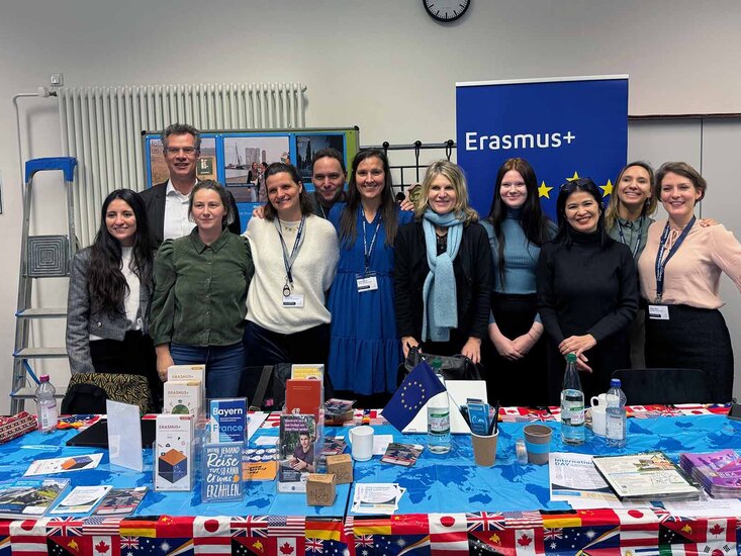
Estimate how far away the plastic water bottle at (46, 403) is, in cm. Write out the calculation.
Endpoints: (43, 374), (49, 431)
True size ≈ 19.8 cm
Apparent size = √((49 - 43)² + (431 - 374)²) = 57 px
Focal length ≈ 580 px
Distance from the camera = focal length · true size / apparent size = 580 · 19.8 / 57 = 201.5 cm
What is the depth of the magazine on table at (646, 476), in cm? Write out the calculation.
Endpoints: (593, 459), (700, 494)
True size ≈ 29.9 cm
Apparent size = √((700 - 593)² + (494 - 459)²) = 113 px
Distance from the camera = focal length · true size / apparent size = 580 · 29.9 / 113 = 153.5 cm
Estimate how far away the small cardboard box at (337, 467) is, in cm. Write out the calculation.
Endpoints: (339, 454), (339, 484)
True size ≈ 8.2 cm
Apparent size = 484 - 454 = 30 px
Distance from the camera = focal length · true size / apparent size = 580 · 8.2 / 30 = 158.5 cm
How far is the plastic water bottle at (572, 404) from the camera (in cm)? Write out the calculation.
Endpoints: (573, 353), (572, 445)
True size ≈ 28.8 cm
Apparent size = √((573 - 572)² + (445 - 353)²) = 92 px
Distance from the camera = focal length · true size / apparent size = 580 · 28.8 / 92 = 181.6 cm
